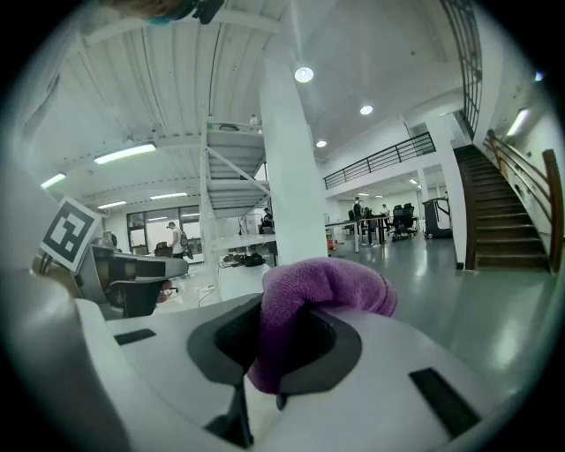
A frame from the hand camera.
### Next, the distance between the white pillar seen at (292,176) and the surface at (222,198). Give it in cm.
78.4

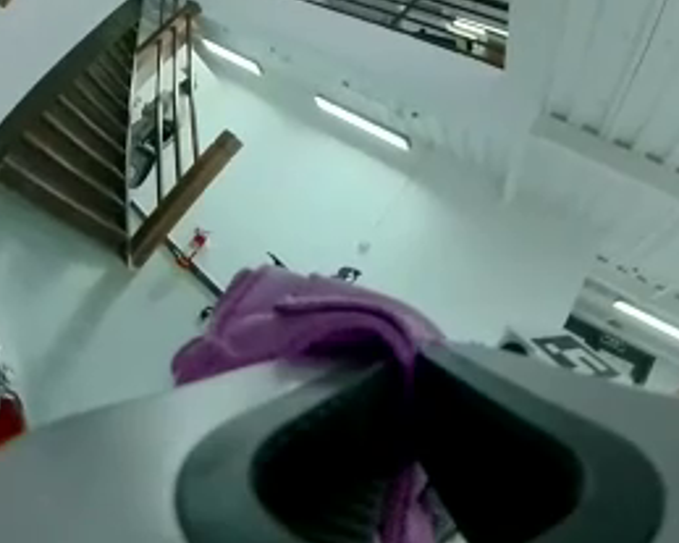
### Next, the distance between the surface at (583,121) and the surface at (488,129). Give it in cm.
70.9

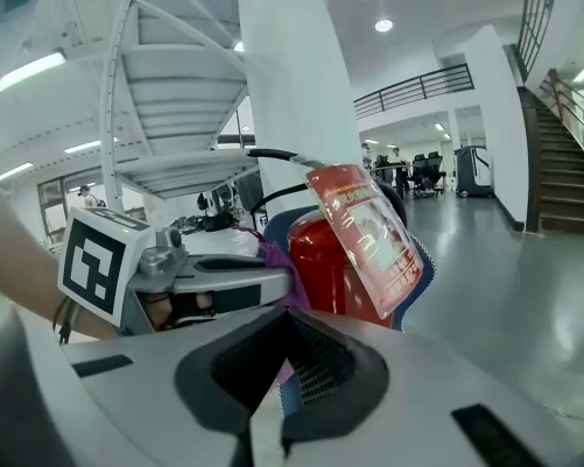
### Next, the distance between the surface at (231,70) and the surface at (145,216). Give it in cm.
487.7

